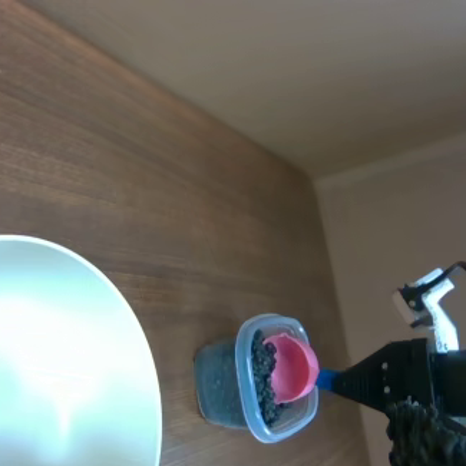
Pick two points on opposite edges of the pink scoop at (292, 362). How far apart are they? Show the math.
Actual size: about 6.4 cm
Endpoints: (288, 336), (298, 397)
Size in the image = sqrt((298 - 288)^2 + (397 - 336)^2) = 62 px
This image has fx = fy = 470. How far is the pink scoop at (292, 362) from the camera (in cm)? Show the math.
Depth = focal length * actual size / size in the image = 470 * 6.4 / 62 = 48.5 cm
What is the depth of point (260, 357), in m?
0.456
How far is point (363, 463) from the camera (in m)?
0.814
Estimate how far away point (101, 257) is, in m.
0.404
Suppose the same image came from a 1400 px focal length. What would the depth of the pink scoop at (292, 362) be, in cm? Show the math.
Depth = focal length * actual size / size in the image = 1400 * 6.4 / 62 = 144.5 cm
